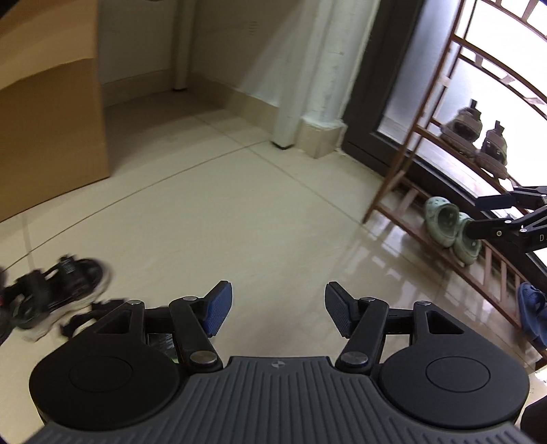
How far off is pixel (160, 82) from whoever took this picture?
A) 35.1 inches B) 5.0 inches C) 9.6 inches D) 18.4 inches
A
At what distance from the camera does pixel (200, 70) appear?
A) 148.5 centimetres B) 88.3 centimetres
B
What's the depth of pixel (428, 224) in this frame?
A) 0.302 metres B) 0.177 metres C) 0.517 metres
C
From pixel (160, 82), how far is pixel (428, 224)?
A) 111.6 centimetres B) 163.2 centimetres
A
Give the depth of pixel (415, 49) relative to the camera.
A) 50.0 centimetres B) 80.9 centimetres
A
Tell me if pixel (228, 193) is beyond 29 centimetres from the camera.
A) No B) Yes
B
